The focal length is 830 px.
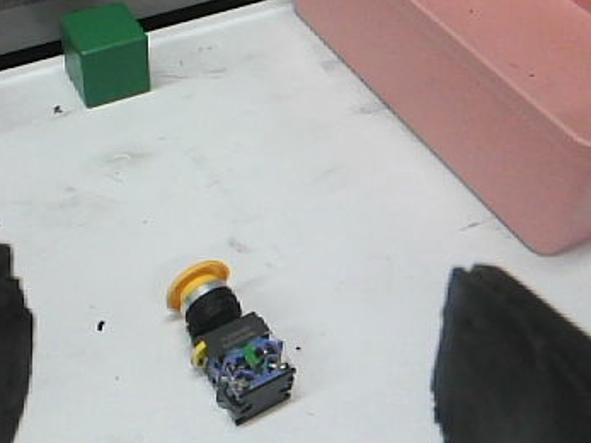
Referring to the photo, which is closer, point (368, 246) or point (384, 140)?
point (368, 246)

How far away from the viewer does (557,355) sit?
9.1 cm

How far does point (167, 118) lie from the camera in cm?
57.0

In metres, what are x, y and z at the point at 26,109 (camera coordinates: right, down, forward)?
(-0.187, -0.077, 0.567)

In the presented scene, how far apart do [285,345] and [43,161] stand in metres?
0.204

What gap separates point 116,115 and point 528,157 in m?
0.274

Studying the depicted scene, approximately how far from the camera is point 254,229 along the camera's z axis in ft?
1.679

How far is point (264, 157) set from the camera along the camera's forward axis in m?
0.552

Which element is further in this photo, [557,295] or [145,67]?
[145,67]

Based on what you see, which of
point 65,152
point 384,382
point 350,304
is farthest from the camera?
point 65,152

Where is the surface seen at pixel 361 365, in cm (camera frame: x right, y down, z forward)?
(3.5, 7.5, 45.6)

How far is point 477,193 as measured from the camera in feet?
1.759

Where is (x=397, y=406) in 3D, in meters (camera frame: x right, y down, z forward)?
(0.051, 0.092, 0.442)

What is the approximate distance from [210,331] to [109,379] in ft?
0.195

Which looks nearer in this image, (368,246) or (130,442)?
(130,442)

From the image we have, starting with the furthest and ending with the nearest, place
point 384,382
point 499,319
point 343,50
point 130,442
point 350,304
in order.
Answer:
point 343,50 > point 350,304 > point 384,382 > point 130,442 > point 499,319

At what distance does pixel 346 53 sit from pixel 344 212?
0.478 feet

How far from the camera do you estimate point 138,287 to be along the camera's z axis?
1.566ft

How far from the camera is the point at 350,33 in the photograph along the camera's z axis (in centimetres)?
59.5

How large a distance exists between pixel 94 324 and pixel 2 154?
15.1 cm

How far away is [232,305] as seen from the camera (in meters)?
0.443

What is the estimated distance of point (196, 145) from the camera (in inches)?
21.84

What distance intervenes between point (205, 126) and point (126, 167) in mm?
64
